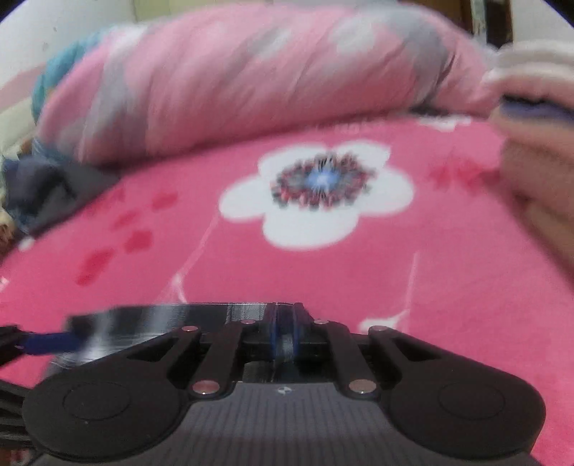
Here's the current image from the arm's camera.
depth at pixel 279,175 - 368 mm
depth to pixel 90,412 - 36 mm
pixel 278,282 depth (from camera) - 223 mm
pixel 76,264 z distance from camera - 291 mm
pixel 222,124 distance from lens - 447 mm
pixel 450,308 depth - 174 mm
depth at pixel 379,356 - 74 mm
